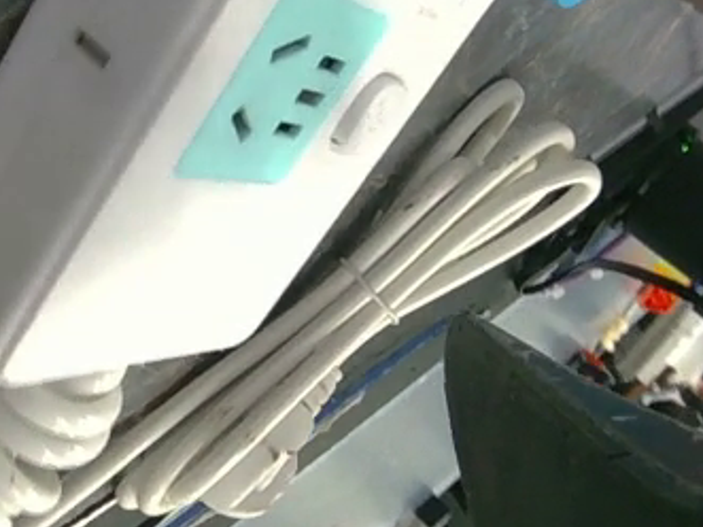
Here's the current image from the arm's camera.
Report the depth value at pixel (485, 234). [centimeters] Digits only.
30.3
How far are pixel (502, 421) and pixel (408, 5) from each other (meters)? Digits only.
0.070
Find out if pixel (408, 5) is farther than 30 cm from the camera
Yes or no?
No.
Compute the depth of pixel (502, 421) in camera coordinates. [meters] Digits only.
0.124
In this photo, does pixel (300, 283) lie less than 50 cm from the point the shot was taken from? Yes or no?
Yes.
